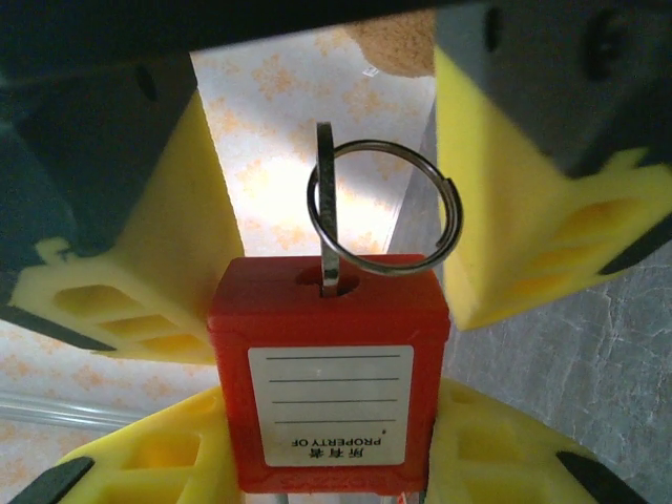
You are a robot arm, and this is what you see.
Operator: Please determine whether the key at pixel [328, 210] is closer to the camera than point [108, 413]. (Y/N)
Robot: Y
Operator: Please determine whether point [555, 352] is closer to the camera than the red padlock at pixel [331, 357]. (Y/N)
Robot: N
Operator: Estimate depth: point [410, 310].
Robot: 6.4 centimetres.
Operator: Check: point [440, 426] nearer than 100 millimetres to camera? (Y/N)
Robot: Y
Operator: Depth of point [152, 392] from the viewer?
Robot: Around 76.7 centimetres.
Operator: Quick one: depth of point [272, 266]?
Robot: 7.7 centimetres.
